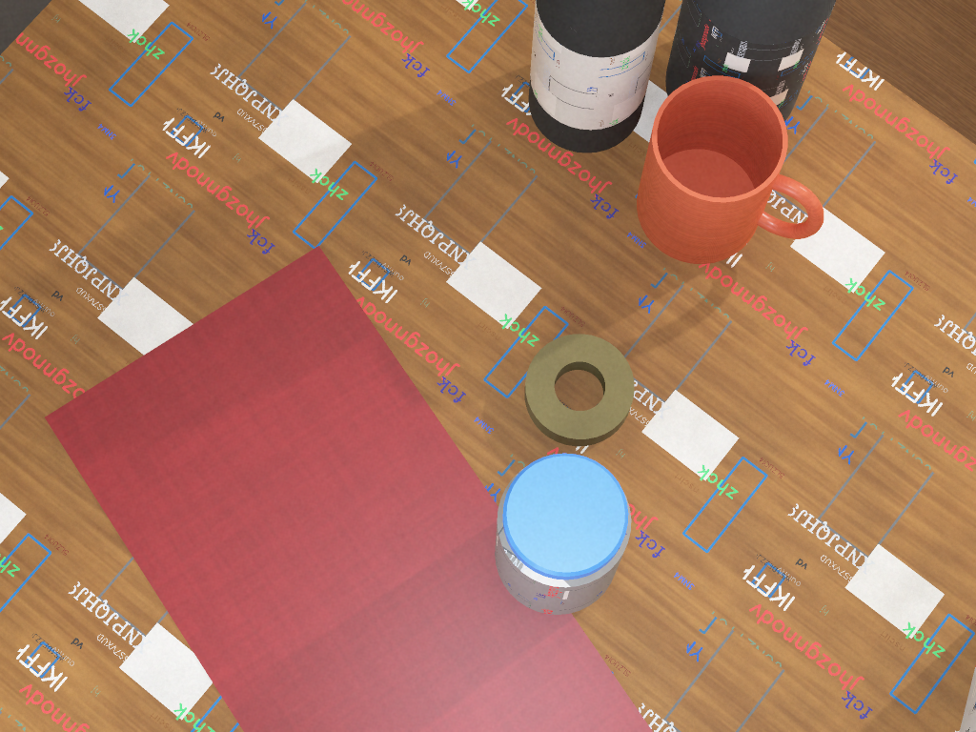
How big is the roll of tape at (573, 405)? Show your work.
Actual size ≈ 7.1 cm
Edges: (561, 443), (596, 337)
Size in pixels = √((596 − 561)² + (443 − 337)²) = 112 px
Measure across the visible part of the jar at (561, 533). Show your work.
Actual size ≈ 7.4 cm
Edges: (497, 529), (628, 538)
Size in pixels = √((628 − 497)² + (538 − 529)²) = 131 px
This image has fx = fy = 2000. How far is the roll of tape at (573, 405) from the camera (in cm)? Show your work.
Depth = focal length × actual size ÷ size in pixels = 2000 × 7.1 ÷ 112 = 126.8 cm
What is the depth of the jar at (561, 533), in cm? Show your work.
Depth = focal length × actual size ÷ size in pixels = 2000 × 7.4 ÷ 131 = 113.0 cm
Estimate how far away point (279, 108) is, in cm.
132.2
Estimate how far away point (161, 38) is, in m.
1.33
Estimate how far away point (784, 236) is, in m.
1.27
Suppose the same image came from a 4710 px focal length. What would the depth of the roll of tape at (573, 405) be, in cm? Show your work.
Depth = focal length × actual size ÷ size in pixels = 4710 × 7.1 ÷ 112 = 298.6 cm
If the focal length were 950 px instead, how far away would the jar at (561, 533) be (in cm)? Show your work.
Depth = focal length × actual size ÷ size in pixels = 950 × 7.4 ÷ 131 = 53.7 cm
